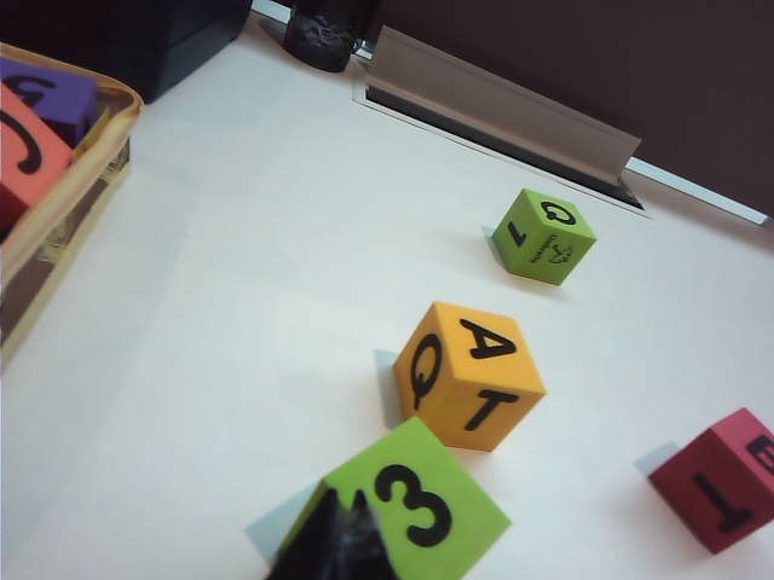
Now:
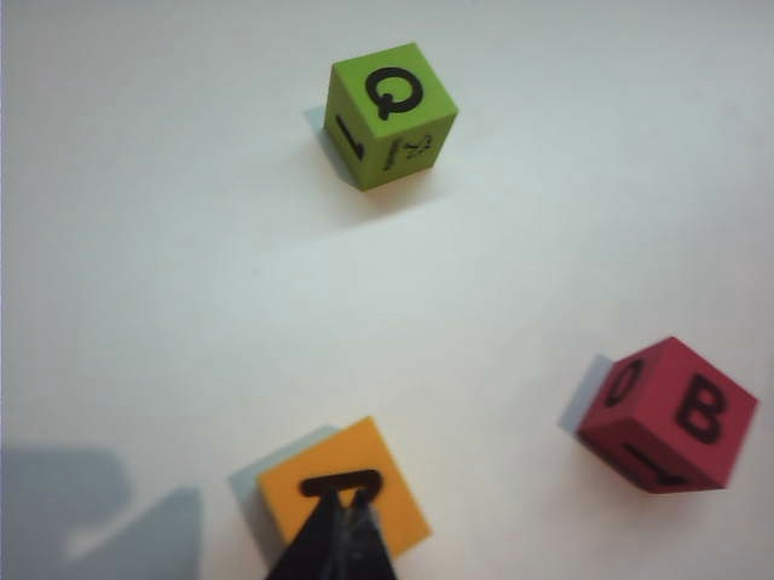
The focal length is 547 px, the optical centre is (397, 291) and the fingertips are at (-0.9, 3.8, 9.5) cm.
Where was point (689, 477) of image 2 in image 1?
[756, 508]
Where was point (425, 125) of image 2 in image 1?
[574, 235]
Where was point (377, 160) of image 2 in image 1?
[532, 248]
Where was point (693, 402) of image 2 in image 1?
[761, 448]
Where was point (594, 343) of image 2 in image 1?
[668, 431]
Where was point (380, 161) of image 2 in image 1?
[532, 250]
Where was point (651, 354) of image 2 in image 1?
[724, 421]
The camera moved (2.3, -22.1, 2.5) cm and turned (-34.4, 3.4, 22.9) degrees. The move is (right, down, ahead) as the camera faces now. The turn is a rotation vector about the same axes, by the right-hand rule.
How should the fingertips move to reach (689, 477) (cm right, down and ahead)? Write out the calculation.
In image 1: (756, 508)
Lens distortion: small
With the camera's turn undone = (756, 508) rotated by (34.4, -3.4, -22.9) degrees = (708, 25)
Disparity in y = 25 - 477 = -452 px
Pixels from centre = 25 - 291 = -266 px
Depth = (focal length * move down - pixels from centre * move ahead) / disparity = (547 * (-22.1) - (-266) * 2.5) / (-452) = (-12088.7 - (-665)) / (-452) = -11423.7 / (-452) = 25.3 cm
Right of the camera = (x - centre x) * depth / focal length = (689 - 397) * 25.3 / 547 = 13.5 cm
Down from the camera = (y - centre y) * depth / focal length = (477 - 291) * 25.3 / 547 = 8.6 cm
Offset = (right, down, depth) - fingertips = (13.5, 8.6, 25.3) - (-0.9, 3.8, 9.5) = (14.4, 4.8, 15.8) cm
If I closed now, would that point be between the fingertips? no
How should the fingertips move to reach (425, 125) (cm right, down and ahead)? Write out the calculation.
In image 1: (574, 235)
Lens distortion: small
With the camera's turn undone = (574, 235) rotated by (34.4, -3.4, -22.9) degrees = (465, -249)
Disparity in y = -249 - 125 = -374 px
Pixels from centre = -249 - 291 = -540 px
Depth = (focal length * move down - pixels from centre * move ahead) / disparity = (547 * (-22.1) - (-540) * 2.5) / (-374) = (-12088.7 - (-1350)) / (-374) = -10738.7 / (-374) = 28.7 cm
Right of the camera = (x - centre x) * depth / focal length = (425 - 397) * 28.7 / 547 = 1.5 cm
Down from the camera = (y - centre y) * depth / focal length = (125 - 291) * 28.7 / 547 = -8.7 cm
Offset = (right, down, depth) - fingertips = (1.5, -8.7, 28.7) - (-0.9, 3.8, 9.5) = (2.4, -12.5, 19.2) cm
If I closed now, would that point be between the fingertips? no
